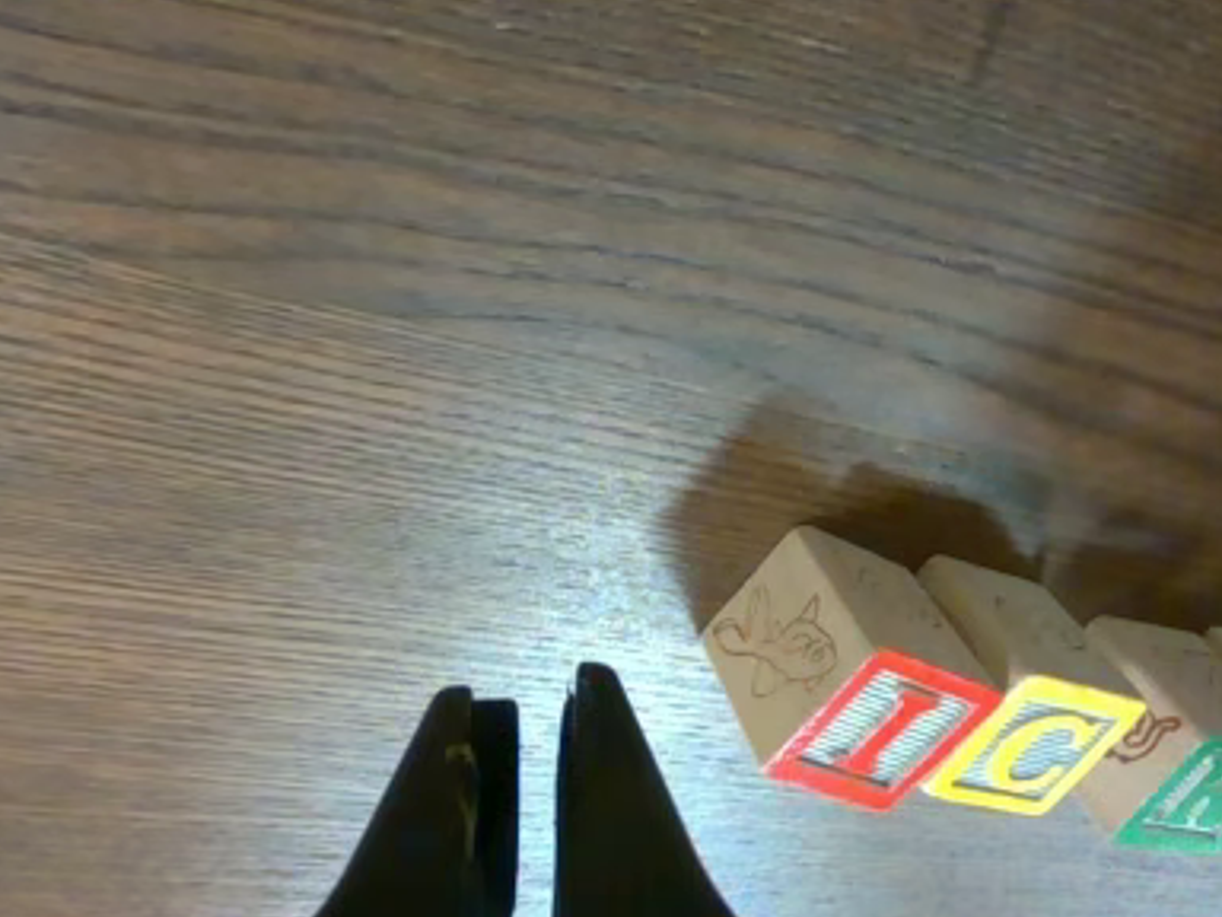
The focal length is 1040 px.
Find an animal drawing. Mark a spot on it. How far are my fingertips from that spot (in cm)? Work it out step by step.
Where the fingertips would meet: pixel (487, 741), depth ≈ 9.5 cm
Animal drawing: pixel (790, 644), depth ≈ 16.9 cm
Forward = object depth − fingertip depth = 16.9 − 9.5 = 7.4 cm
Right of the fingertips ≈ 4.9 cm
Down from the fingertips ≈ 1.0 cm
Straight-line distance = √(forward² + right² + down²) = √(7.4² + 4.9² + 1.0²) = 8.9 cm
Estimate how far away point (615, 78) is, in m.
0.133
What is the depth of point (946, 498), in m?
0.181
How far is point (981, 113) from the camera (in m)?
0.145
